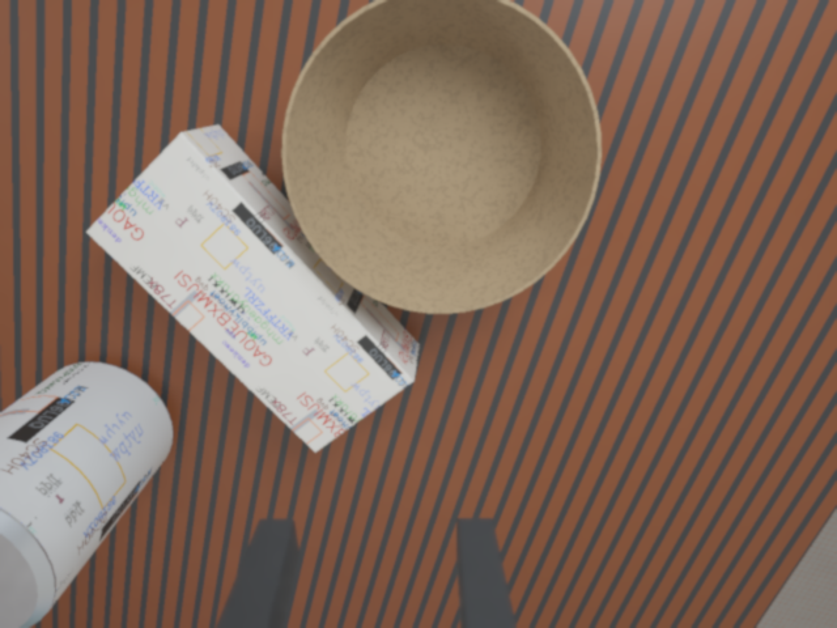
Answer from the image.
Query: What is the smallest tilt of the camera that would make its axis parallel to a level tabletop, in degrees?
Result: 68
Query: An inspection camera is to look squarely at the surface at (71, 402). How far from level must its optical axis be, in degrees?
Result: 0
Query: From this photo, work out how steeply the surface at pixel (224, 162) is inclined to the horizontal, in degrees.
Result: 90
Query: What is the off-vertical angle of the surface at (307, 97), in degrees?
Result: 15
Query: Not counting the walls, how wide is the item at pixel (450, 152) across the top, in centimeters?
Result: 11.3
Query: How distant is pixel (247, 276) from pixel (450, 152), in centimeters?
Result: 10.2
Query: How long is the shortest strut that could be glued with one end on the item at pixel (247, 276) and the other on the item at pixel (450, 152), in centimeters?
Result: 1.4
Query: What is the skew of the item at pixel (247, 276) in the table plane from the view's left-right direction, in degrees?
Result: 50
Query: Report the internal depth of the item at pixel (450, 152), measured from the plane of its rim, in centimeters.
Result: 4.5
